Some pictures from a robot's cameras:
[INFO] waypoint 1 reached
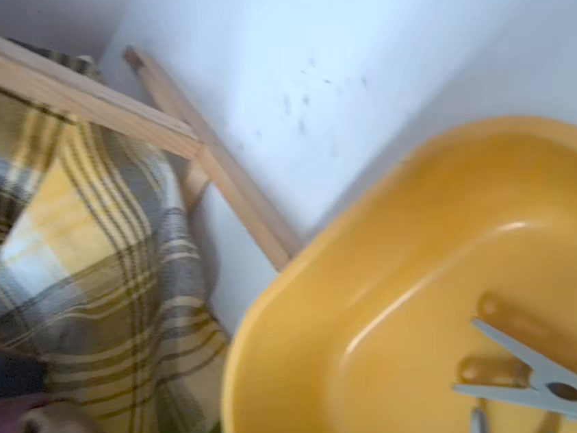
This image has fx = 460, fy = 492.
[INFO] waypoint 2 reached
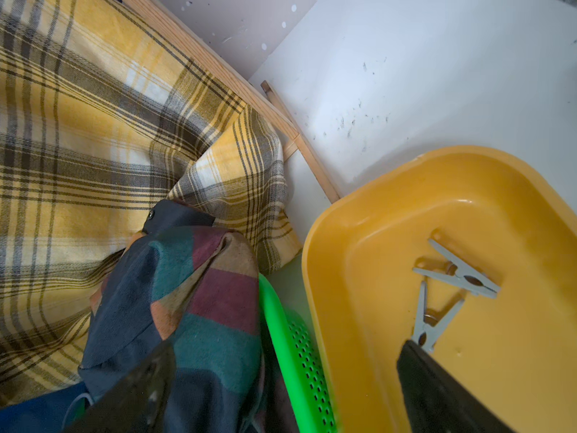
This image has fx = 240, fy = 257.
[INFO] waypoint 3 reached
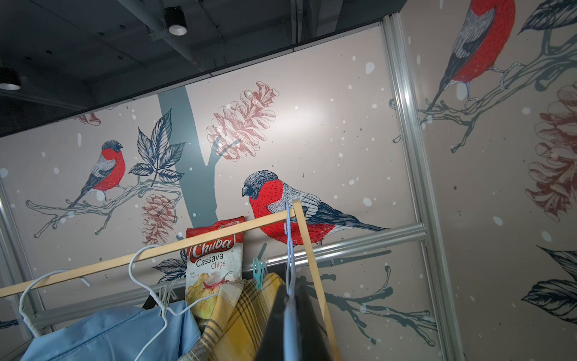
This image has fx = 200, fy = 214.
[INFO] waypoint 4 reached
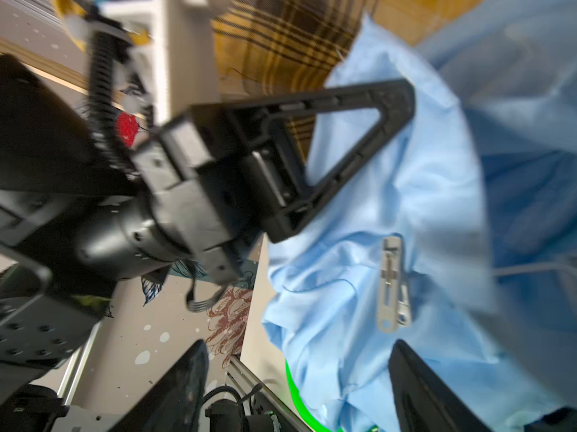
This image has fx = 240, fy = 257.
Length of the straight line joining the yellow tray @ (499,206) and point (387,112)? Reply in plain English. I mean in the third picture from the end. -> About 5.7 inches apart.
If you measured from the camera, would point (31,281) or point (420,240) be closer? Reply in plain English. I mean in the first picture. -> Point (420,240) sits closer.
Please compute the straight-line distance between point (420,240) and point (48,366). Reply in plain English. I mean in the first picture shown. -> Best guess: 8.9 inches.
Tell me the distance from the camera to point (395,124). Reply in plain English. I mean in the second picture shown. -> That's 10.6 inches.
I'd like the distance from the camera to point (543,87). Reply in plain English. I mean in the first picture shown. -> The depth is 7.8 inches.
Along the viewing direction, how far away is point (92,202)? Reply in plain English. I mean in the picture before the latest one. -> 24.4 inches from the camera.
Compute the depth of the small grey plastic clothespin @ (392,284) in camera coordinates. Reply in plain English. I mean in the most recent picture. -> It's about 5.3 inches away.
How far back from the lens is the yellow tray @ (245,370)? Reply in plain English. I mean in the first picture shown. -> 7.4 inches or so.
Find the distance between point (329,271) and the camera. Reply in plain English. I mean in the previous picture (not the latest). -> Point (329,271) sits about 24.9 inches away.
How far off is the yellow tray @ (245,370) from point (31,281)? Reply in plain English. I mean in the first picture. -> approx 7.4 inches
